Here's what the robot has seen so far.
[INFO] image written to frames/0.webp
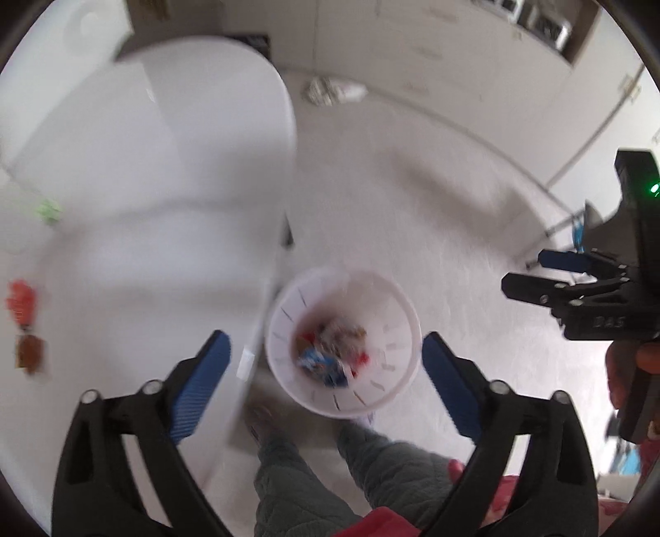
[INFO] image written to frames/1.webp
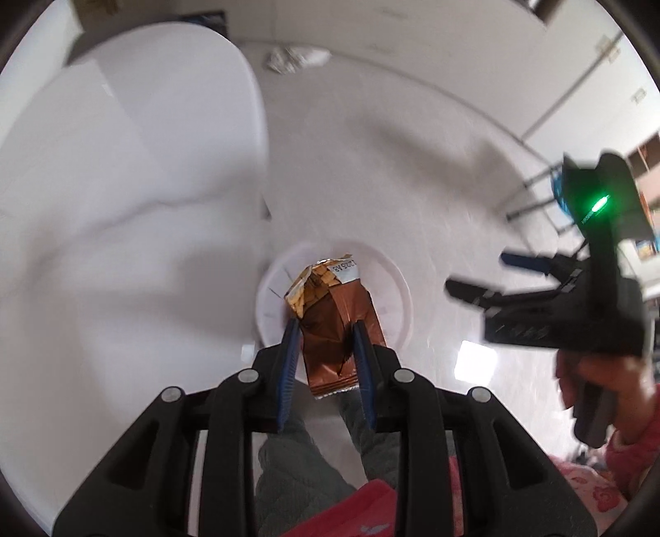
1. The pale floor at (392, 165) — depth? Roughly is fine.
1096mm.
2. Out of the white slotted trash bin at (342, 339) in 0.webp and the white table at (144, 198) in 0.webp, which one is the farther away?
I think the white slotted trash bin.
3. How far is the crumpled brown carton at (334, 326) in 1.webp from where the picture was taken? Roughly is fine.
The depth is 111mm.
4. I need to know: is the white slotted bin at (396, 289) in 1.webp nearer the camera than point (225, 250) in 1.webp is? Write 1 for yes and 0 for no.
0
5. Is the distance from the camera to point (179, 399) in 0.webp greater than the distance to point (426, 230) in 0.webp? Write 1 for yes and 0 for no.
0
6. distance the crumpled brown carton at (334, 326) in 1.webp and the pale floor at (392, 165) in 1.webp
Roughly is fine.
approx 1153mm
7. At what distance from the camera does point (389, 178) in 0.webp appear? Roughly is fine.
Somewhere near 1187mm.
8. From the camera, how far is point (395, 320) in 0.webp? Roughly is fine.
Roughly 468mm.
